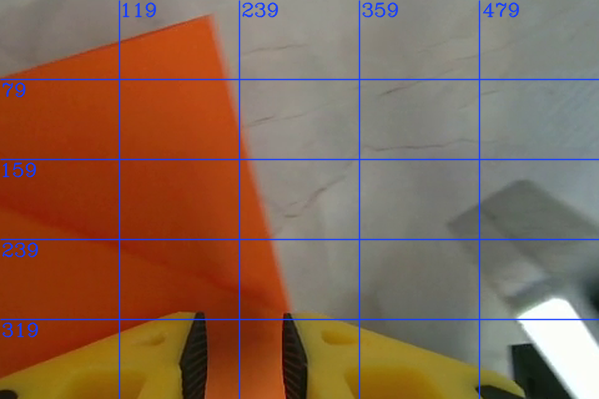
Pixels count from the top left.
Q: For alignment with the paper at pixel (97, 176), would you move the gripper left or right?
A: Left for the paper at pixel (97, 176).
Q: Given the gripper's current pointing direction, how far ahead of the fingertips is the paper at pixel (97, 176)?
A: Around 11mm forward.
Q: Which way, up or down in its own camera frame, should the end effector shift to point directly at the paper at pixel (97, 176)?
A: I'd say up.
